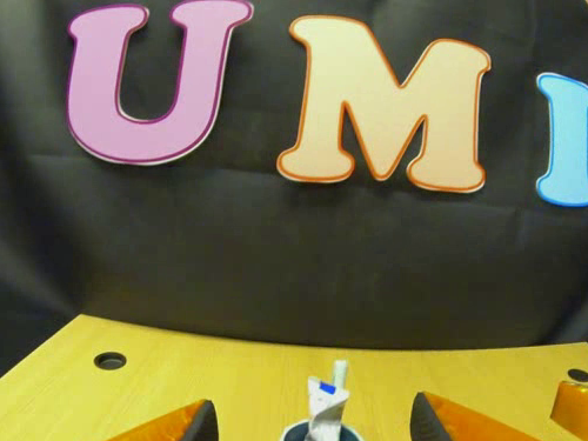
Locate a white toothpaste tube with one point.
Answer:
(323,426)

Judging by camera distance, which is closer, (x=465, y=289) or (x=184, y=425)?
(x=184, y=425)

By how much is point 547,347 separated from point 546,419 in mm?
301

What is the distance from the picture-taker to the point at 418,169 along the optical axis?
56.3 cm

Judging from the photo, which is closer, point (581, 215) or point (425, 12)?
point (425, 12)

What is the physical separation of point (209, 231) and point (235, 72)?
0.915ft

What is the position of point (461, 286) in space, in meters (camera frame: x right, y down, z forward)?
(0.298, 0.131, 0.614)

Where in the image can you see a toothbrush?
(339,374)

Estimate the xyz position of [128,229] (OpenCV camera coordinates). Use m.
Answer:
(-0.269, 0.014, 0.572)

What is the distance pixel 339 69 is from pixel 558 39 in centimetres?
47.2

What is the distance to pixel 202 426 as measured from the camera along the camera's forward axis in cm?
11.5

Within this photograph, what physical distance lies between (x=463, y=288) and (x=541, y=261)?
0.181m

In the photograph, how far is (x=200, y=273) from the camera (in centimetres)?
59.7

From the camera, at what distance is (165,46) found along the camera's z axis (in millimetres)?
502

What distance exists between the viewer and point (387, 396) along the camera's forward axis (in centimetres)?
49.7

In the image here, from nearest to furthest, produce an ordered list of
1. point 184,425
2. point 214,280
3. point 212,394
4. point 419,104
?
point 184,425
point 212,394
point 419,104
point 214,280

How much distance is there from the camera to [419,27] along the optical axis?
1.707 feet

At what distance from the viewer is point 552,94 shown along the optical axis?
0.544m

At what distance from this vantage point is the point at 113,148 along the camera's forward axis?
53.2 cm
